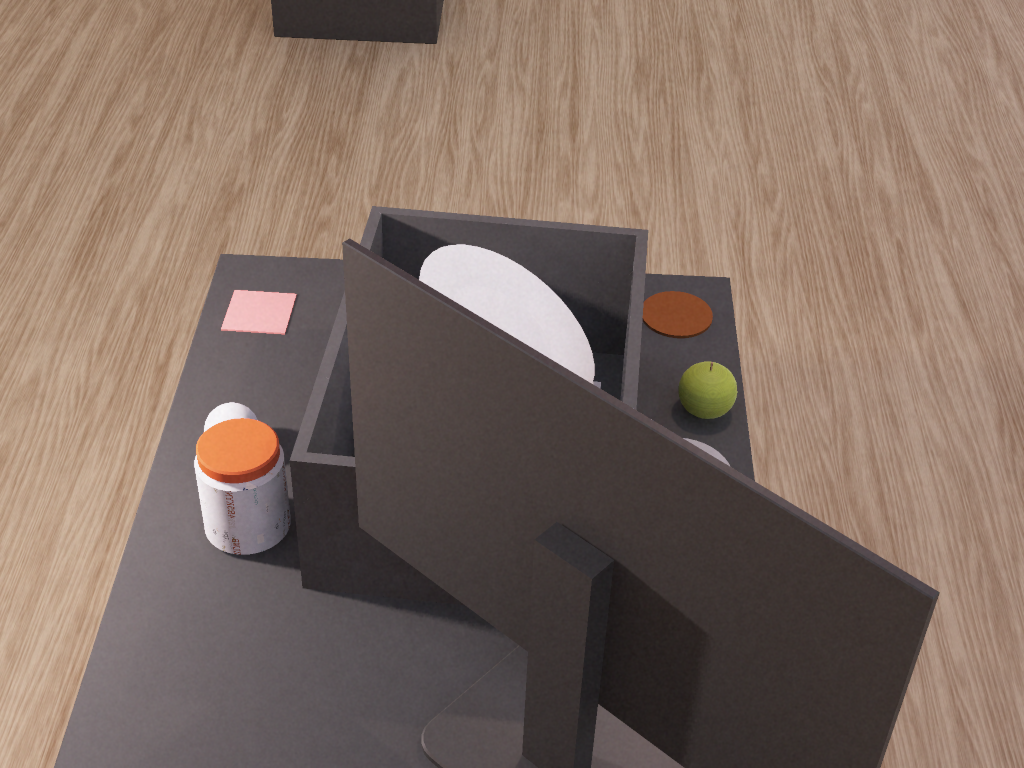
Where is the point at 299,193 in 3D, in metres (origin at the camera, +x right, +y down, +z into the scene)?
(-0.487, -0.436, 3.311)

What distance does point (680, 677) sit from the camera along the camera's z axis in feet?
3.484

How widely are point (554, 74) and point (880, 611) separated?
303.2 cm

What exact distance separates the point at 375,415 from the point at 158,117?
256.8 centimetres

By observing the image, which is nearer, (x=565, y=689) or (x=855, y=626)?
(x=855, y=626)

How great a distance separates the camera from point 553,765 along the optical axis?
1.206m

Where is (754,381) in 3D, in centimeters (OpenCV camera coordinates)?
(48.0, -0.5, 285.9)

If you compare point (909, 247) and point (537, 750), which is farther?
point (909, 247)

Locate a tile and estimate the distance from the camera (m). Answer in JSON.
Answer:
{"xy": [259, 312], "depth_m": 1.693}

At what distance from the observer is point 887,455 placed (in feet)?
8.890

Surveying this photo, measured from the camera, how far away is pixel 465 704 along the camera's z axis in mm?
1274

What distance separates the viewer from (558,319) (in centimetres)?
150.5

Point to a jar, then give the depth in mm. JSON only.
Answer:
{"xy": [242, 486], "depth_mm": 1347}

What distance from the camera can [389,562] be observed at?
4.408 ft

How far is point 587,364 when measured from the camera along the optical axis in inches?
58.11

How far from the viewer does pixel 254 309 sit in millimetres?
1697

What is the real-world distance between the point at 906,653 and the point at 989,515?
182.7cm

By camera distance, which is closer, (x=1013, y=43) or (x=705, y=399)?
(x=705, y=399)

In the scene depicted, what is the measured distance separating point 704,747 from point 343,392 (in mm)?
537
